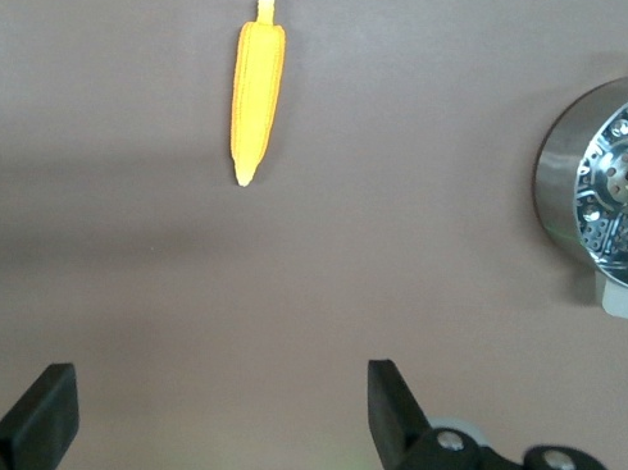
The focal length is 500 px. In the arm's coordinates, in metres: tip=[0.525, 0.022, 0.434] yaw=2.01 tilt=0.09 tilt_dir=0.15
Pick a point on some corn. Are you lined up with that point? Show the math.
Corn: at (260, 51)
Going straight down, the gripper lands at: (252, 168)
Offset right in the picture ≈ 0.012 m
Offset up in the picture ≈ 0.128 m
Picture right, in the arm's axes = (cos(yaw), sin(yaw)) = (cos(2.01), sin(2.01)) = (-0.425, 0.905)
Picture up, in the arm's axes = (-sin(yaw), cos(yaw)) = (-0.905, -0.425)
Move = offset right × picture right + offset up × picture up = 0.012 × (-0.425, 0.905) + 0.128 × (-0.905, -0.425) = (-0.121, -0.044) m
Target = tip + move = (0.525, 0.022) + (-0.121, -0.044) = (0.404, -0.022) m
Length of the move = √((-0.121)² + (-0.044)²) = 0.129 m
Lined up (within 0.02 m)? 0.129 ≥ 0.02, so no
